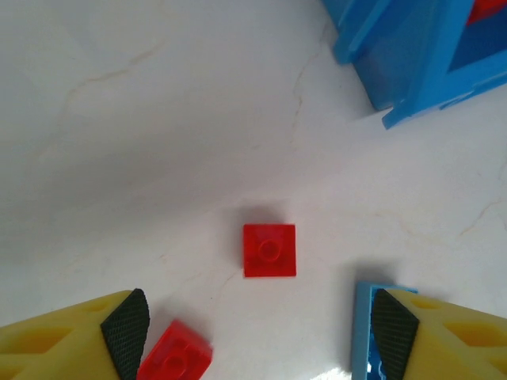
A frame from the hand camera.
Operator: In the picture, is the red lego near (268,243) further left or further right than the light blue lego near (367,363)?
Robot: Left.
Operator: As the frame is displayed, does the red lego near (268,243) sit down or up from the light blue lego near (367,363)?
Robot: Up.
